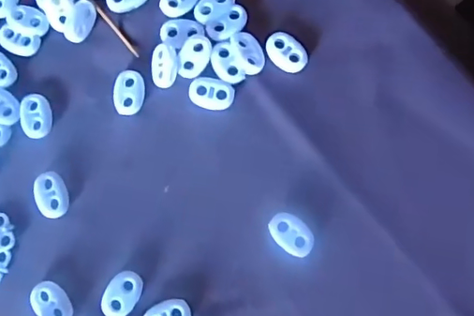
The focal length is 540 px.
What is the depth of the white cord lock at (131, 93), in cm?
27.2
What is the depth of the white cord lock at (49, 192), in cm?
26.4
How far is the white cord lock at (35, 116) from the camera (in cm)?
27.1
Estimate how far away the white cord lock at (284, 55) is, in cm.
27.2
